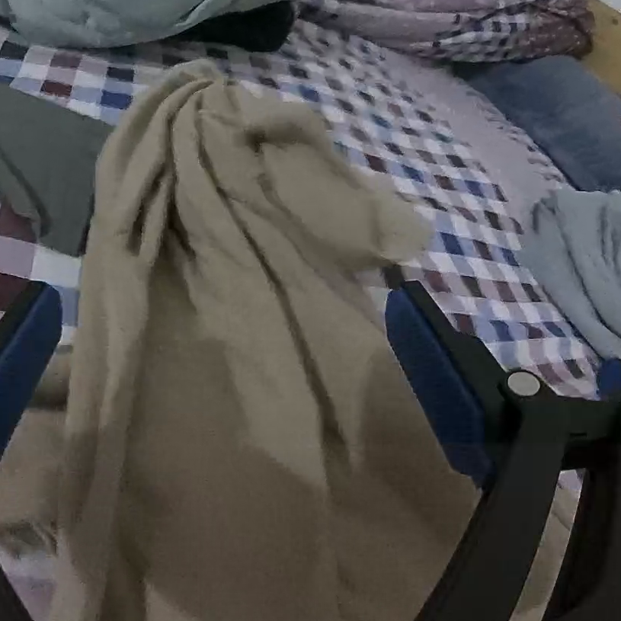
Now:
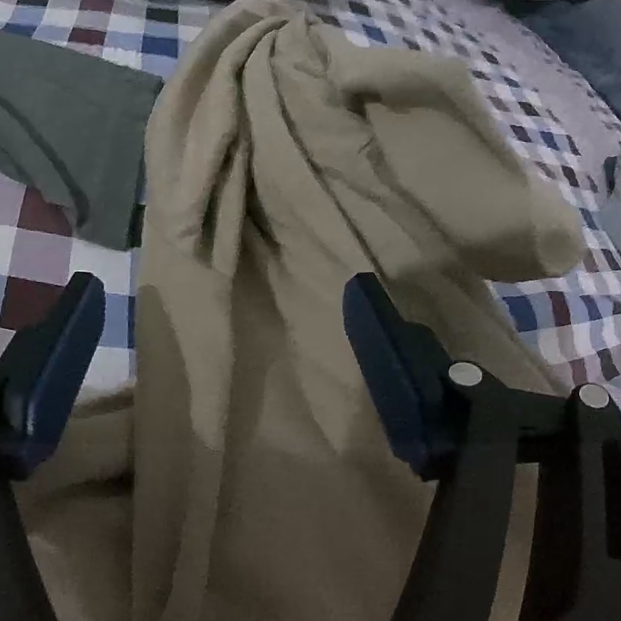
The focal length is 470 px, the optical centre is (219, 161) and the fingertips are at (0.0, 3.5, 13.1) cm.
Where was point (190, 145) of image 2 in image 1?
[128, 173]
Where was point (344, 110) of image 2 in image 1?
[246, 149]
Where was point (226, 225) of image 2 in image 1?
[151, 231]
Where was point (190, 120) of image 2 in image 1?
[130, 156]
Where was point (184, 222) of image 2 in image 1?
[119, 224]
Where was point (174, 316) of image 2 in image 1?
[106, 305]
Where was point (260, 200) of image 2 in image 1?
[180, 218]
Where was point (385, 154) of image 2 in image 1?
[274, 181]
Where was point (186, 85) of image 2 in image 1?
[129, 130]
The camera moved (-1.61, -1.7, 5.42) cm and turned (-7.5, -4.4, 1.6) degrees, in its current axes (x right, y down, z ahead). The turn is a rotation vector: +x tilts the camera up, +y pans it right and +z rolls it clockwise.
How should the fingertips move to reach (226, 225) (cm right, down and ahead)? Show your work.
Match in image 1: (151, 231)
Lens distortion: small
Corrected for the turn = (151, 231) rotated by (7.5, 4.4, -1.6) degrees = (189, 170)
Disparity in y = 170 - 225 = -55 px
Pixels from centre = 170 - 161 = 9 px
Depth = (focal length × move down - pixels from centre × move ahead) / disparity = (470 × (-1.7) - 9 × 5.42) / (-55) = (-799 - 48.78) / (-55) = -847.78 / (-55) = 15.4 cm
Right of the camera = (x - centre x) × depth / focal length = (226 - 219) × 15.4 / 470 = 0.2 cm
Down from the camera = (y - centre y) × depth / focal length = (225 - 161) × 15.4 / 470 = 2.1 cm
From the fingertips = (right, down, depth) - fingertips = (0.2, 2.1, 15.4) - (0.0, 3.5, 13.1) = (0.2, -1.4, 2.3) cm
If I closed now, would that point be between the fingertips? no
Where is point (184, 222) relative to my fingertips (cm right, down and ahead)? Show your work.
Match in image 1: (119, 224)
Lens distortion: small
Corrected for the turn = (119, 224) rotated by (7.5, 4.4, -1.6) degrees = (158, 164)
Disparity in y = 164 - 222 = -58 px
Pixels from centre = 164 - 161 = 3 px
Depth = (focal length × move down - pixels from centre × move ahead) / disparity = (470 × (-1.7) - 3 × 5.42) / (-58) = (-799 - 16.26) / (-58) = -815.26 / (-58) = 14.1 cm
Right of the camera = (x - centre x) × depth / focal length = (184 - 219) × 14.1 / 470 = -1.1 cm
Down from the camera = (y - centre y) × depth / focal length = (222 - 161) × 14.1 / 470 = 1.8 cm
From the fingertips = (right, down, depth) - fingertips = (-1.1, 1.8, 14.1) - (0.0, 3.5, 13.1) = (-1.1, -1.7, 1.0) cm
If I closed now, would that point be between the fingertips? maybe
